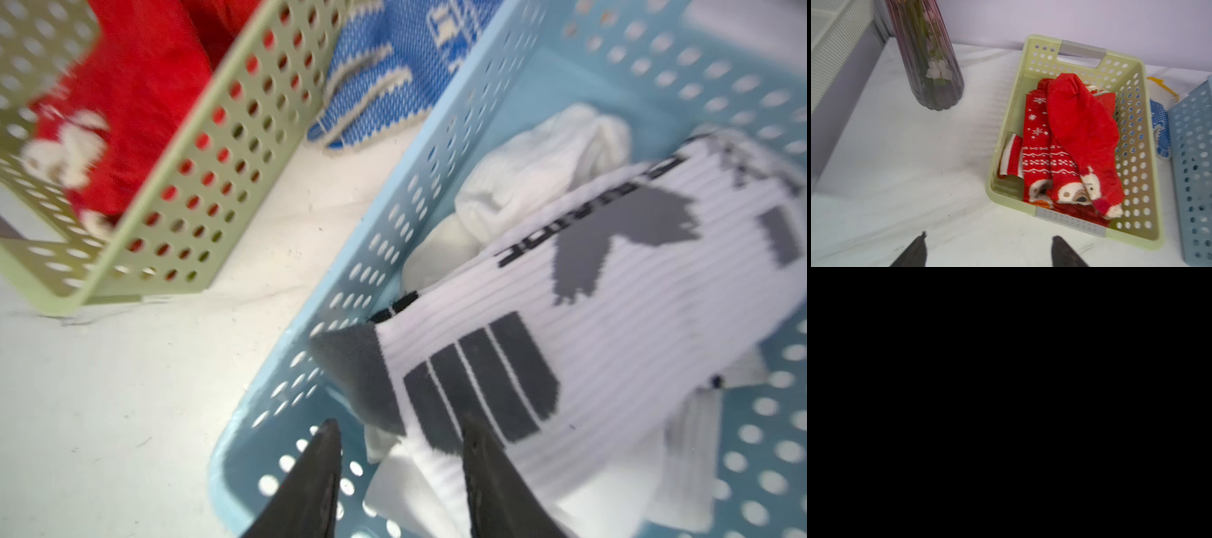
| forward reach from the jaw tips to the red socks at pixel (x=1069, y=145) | 16.8 cm |
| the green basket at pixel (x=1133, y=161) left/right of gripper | Right |
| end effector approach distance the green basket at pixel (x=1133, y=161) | 16.3 cm |
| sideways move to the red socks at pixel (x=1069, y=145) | 11.6 cm right |
